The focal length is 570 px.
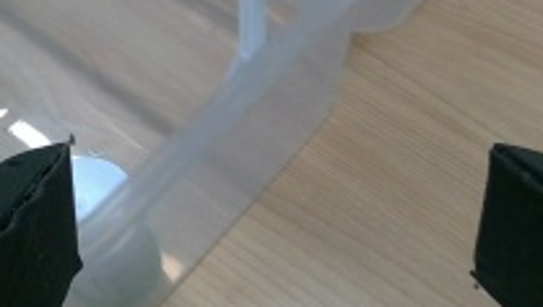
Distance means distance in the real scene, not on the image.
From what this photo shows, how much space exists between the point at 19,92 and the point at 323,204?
0.538ft

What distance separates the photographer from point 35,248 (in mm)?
78

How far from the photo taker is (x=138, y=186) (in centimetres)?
14.8

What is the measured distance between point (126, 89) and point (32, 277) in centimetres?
21.7

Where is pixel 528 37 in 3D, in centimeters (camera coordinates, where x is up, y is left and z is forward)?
(6.2, -13.7, 31.3)

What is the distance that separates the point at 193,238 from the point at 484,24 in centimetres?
19.8

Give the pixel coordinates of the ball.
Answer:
(100, 183)

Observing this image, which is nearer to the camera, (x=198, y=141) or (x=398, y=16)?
(x=198, y=141)

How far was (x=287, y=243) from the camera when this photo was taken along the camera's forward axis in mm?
246

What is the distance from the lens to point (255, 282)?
23.7 cm

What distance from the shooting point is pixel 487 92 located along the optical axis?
0.293m

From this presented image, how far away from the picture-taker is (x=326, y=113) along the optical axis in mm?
282

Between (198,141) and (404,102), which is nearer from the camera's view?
(198,141)

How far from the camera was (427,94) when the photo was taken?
11.42 inches

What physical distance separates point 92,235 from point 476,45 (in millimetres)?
241

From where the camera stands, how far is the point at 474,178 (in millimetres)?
266

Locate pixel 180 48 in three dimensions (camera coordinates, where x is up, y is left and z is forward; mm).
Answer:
(57, 49, 300)

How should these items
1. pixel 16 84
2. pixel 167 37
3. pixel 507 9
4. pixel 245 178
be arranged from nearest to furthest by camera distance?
pixel 245 178
pixel 16 84
pixel 167 37
pixel 507 9
